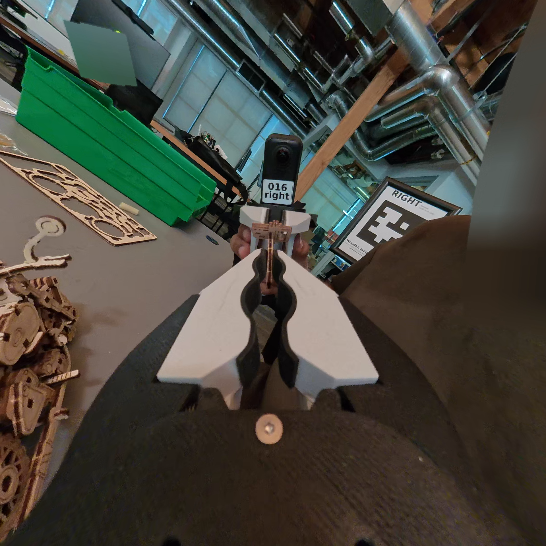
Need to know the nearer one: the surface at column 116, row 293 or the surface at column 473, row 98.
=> the surface at column 116, row 293
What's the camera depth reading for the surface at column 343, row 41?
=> 10.9 ft
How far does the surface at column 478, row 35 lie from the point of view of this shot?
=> 7.5 ft
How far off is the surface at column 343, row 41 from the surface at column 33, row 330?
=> 15.8 ft
